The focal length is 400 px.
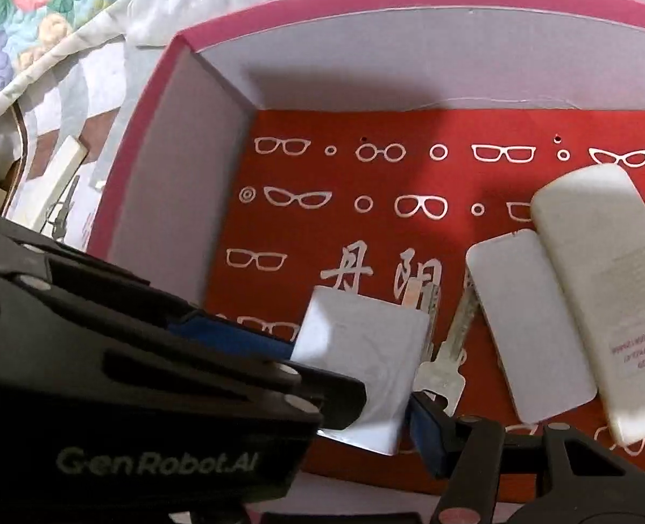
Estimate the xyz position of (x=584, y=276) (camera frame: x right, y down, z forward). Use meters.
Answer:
(0.109, 0.003, 0.142)

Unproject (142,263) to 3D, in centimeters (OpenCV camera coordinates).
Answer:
(-8.4, -0.1, 17.4)

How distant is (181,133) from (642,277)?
0.23m

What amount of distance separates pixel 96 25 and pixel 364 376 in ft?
1.42

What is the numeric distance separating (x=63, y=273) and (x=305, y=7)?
0.15 metres

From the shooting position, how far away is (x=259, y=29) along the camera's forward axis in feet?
0.56

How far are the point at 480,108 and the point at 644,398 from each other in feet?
0.54

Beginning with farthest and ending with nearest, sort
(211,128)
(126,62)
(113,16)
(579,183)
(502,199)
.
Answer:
(126,62) → (113,16) → (211,128) → (502,199) → (579,183)

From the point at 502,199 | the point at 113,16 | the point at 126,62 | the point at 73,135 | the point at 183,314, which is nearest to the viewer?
the point at 183,314

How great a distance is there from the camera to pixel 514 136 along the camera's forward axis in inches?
7.28

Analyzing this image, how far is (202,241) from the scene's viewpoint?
0.21 m

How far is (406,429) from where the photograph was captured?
5.75 inches

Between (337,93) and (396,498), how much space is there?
0.686ft

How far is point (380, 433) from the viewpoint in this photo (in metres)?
0.13

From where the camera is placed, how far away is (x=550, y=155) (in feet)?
0.57

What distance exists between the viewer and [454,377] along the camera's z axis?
0.521ft

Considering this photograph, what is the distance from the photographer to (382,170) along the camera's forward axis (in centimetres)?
20.8

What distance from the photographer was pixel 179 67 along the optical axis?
181 millimetres

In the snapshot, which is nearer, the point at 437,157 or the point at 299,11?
the point at 299,11

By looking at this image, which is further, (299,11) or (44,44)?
(44,44)

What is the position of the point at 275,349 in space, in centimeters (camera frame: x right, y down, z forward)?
(-1.8, 3.2, 14.6)

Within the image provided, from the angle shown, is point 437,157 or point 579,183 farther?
point 437,157

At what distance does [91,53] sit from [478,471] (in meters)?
0.52
